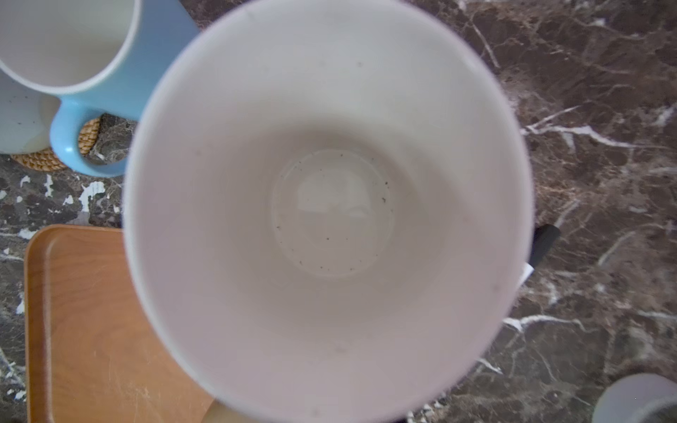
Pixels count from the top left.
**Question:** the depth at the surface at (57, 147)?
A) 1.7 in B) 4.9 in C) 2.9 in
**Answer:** B

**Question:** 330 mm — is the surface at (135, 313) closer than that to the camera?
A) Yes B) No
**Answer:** A

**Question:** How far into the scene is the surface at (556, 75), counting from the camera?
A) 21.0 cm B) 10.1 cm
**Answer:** A

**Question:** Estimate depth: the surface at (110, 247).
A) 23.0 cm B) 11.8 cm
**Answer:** A

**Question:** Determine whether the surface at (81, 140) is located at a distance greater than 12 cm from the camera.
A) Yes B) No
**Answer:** A

